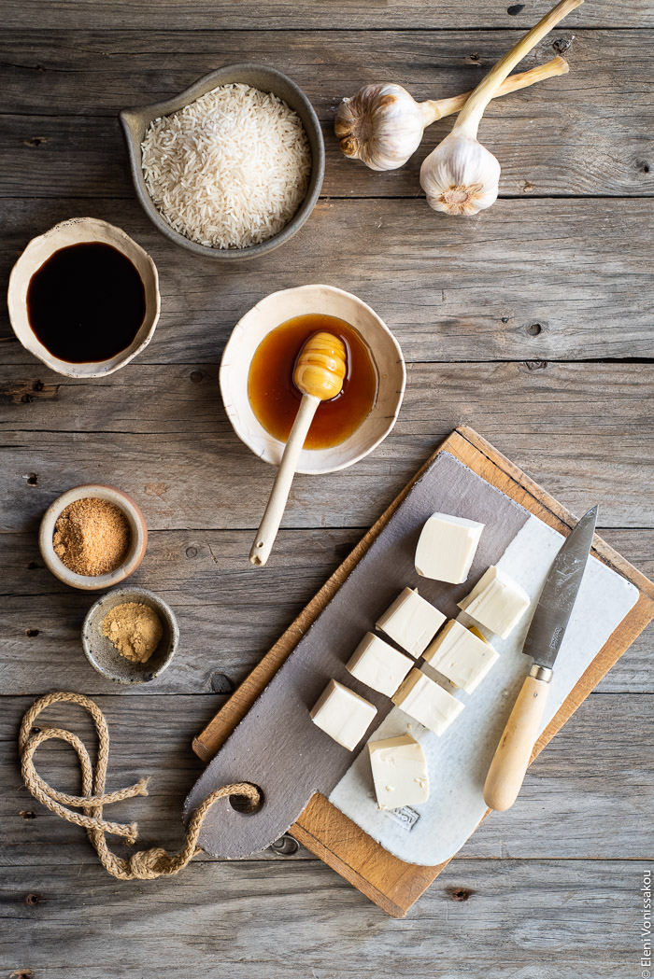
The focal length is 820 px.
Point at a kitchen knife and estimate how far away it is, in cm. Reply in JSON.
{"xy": [542, 664], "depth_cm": 53.0}
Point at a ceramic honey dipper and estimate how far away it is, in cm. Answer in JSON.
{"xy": [313, 390], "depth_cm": 50.3}
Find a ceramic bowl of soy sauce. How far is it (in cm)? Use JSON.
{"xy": [83, 298], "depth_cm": 50.7}
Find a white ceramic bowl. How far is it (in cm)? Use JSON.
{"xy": [273, 320], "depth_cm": 52.2}
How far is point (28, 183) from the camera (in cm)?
53.3
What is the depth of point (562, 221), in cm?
54.5
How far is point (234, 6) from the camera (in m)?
0.527
